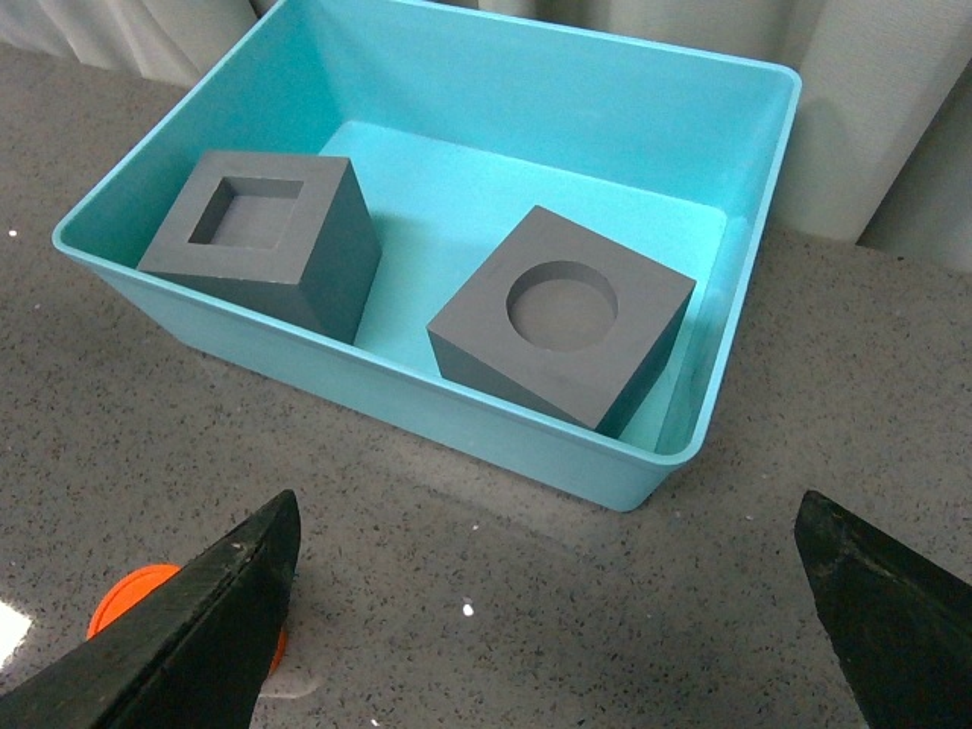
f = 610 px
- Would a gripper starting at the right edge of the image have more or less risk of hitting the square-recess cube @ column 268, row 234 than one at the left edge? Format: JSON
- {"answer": "less"}
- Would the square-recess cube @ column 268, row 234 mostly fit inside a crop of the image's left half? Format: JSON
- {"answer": "yes"}
